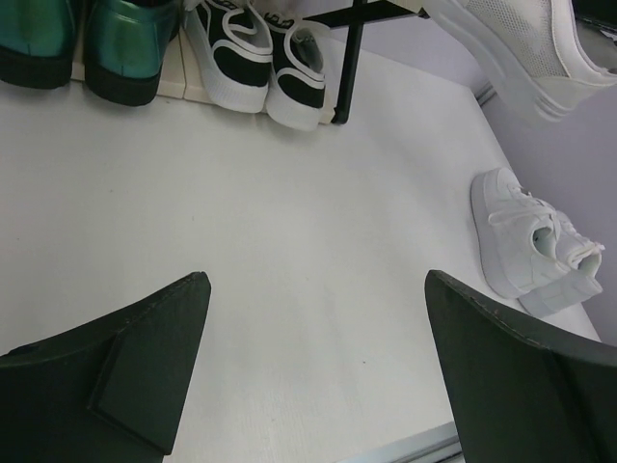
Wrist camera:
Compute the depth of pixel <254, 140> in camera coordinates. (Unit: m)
0.520 m
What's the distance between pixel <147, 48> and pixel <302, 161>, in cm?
24.3 cm
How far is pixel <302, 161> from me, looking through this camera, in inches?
21.5 in
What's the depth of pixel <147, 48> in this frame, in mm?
374 mm
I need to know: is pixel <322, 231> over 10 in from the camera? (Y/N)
Y
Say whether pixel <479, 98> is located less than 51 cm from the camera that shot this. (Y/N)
N
